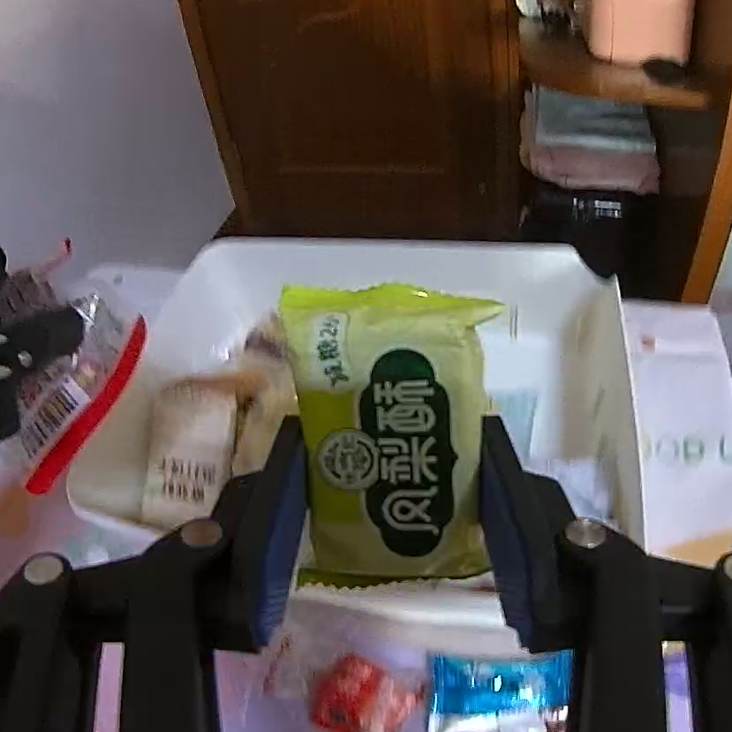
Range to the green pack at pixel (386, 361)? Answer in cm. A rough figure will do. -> It's 11 centimetres away.
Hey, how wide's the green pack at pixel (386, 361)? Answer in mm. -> The green pack at pixel (386, 361): about 36 millimetres.
